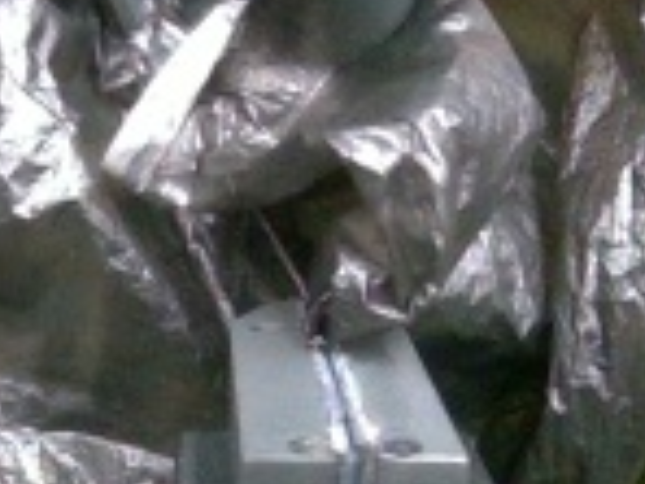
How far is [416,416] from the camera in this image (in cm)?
8.9

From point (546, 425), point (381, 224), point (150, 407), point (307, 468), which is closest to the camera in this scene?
point (307, 468)

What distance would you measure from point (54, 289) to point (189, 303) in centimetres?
1.8

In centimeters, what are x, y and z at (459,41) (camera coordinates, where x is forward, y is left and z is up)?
(12.3, -1.7, 2.5)

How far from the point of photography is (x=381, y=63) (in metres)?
0.124

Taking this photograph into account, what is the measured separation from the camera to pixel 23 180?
0.115m

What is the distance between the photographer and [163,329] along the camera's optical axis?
0.401 ft

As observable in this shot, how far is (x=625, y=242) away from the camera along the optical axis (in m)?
0.150

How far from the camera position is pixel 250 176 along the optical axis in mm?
115

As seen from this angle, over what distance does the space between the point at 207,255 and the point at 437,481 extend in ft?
0.169

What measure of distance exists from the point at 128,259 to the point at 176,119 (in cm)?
1.9

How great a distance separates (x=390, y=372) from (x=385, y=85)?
0.039 meters

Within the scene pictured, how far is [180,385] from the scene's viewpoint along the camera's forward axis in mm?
126

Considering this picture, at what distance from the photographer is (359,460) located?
0.275ft

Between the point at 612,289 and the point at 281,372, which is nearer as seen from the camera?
the point at 281,372

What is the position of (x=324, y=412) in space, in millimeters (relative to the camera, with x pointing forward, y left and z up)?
(90, 0, -16)

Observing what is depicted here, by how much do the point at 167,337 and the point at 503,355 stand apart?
51mm

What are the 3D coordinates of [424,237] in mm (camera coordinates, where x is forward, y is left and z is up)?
(105, -11, 0)

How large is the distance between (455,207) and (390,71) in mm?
23

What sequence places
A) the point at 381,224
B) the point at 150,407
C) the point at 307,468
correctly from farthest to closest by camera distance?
the point at 150,407, the point at 381,224, the point at 307,468

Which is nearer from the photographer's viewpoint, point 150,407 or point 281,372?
point 281,372

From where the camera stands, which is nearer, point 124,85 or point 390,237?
point 390,237

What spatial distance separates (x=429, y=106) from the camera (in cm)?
10.9
